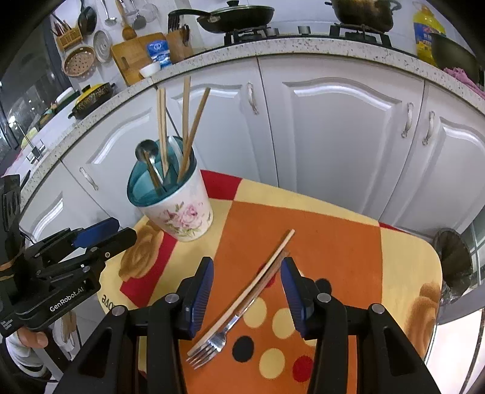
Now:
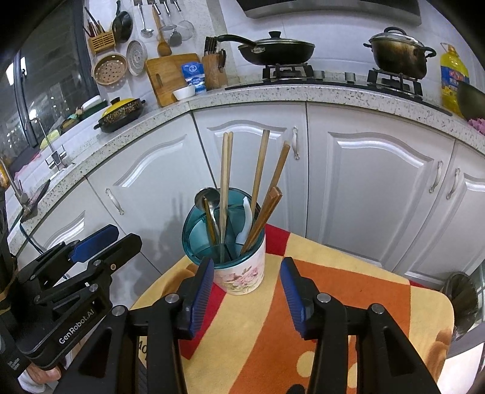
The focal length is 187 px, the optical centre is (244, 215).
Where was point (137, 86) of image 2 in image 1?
[106, 72]
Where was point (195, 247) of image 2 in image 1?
[140, 195]
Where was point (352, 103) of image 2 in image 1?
[301, 50]
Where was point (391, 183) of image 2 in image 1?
[357, 128]
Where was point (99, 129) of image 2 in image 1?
[73, 118]
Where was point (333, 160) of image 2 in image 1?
[292, 110]
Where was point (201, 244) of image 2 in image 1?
[145, 192]
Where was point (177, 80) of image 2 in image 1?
[144, 59]
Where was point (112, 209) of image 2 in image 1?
[86, 186]
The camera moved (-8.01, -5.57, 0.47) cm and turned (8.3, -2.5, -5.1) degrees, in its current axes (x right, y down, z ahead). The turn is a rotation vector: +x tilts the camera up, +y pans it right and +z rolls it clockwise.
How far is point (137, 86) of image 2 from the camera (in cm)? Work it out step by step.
In image 1: (106, 72)
Lens distortion: too large to triangulate
Depth ≈ 74.1 cm
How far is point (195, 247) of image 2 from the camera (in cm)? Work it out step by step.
In image 1: (140, 195)
Lens distortion: too large to triangulate
Depth ≈ 27.0 cm
